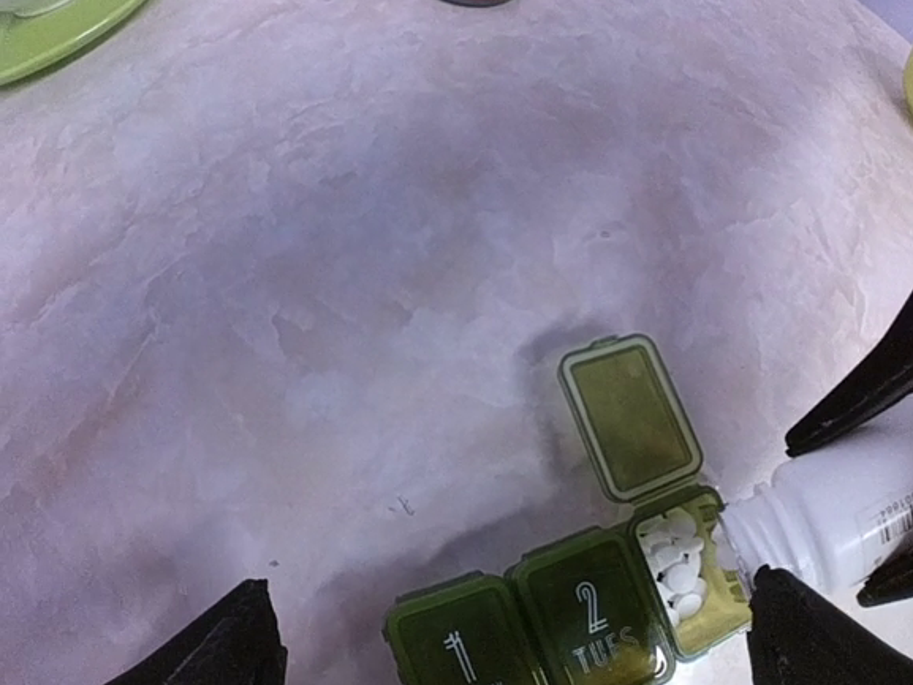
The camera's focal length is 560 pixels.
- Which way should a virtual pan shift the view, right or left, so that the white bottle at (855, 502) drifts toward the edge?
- left
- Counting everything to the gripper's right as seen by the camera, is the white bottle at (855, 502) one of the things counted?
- yes
